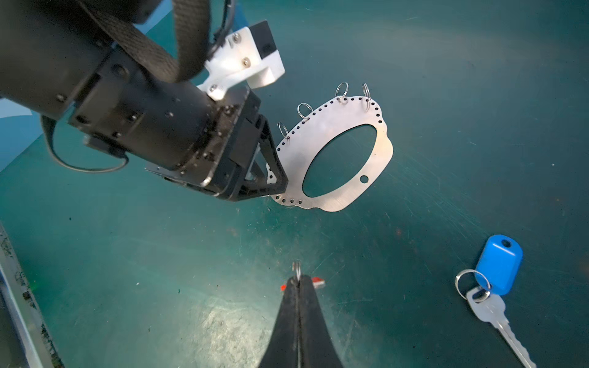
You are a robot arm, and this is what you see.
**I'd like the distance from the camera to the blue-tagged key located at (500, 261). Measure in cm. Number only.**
17

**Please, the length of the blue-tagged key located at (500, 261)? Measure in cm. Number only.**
4

